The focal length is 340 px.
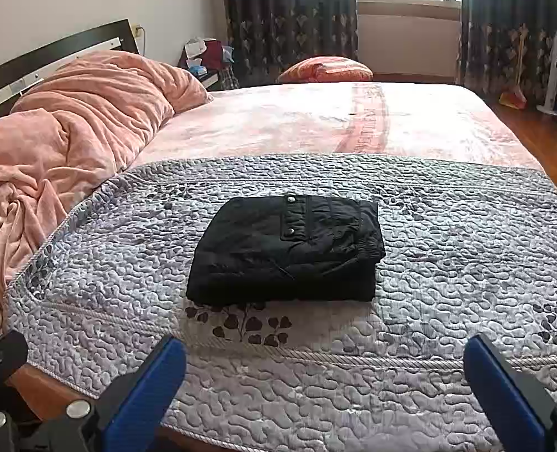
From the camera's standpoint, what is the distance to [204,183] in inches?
36.50

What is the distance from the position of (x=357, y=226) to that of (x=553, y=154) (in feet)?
7.68

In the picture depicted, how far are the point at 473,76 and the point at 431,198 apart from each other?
287.2 centimetres

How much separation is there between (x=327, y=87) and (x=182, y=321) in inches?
55.53

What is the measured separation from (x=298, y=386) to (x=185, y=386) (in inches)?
6.97

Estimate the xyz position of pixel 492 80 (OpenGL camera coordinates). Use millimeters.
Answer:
(2070, 1505, -2691)

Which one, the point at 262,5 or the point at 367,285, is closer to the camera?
the point at 367,285

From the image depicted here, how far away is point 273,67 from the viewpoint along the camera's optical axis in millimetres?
3182

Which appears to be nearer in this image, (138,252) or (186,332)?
(186,332)

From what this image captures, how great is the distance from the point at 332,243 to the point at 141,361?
15.31 inches

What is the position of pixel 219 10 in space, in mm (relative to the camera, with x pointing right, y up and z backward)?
(-669, 2170, -2928)

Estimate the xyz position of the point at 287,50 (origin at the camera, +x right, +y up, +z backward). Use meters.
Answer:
(0.046, 1.733, -3.053)

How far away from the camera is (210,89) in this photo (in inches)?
96.19

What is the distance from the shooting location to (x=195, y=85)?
1600 millimetres

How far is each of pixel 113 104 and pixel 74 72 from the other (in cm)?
25.0

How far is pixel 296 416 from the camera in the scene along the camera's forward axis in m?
0.42

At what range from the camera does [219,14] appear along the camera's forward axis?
2946 mm

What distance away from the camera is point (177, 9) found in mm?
2366

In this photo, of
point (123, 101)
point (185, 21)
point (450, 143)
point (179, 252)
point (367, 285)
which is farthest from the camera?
point (185, 21)

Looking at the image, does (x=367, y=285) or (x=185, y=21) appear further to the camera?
(x=185, y=21)

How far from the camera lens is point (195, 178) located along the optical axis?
3.148 feet

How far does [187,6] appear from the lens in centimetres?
249.4

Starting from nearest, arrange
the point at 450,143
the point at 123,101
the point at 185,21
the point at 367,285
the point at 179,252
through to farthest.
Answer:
1. the point at 367,285
2. the point at 179,252
3. the point at 450,143
4. the point at 123,101
5. the point at 185,21
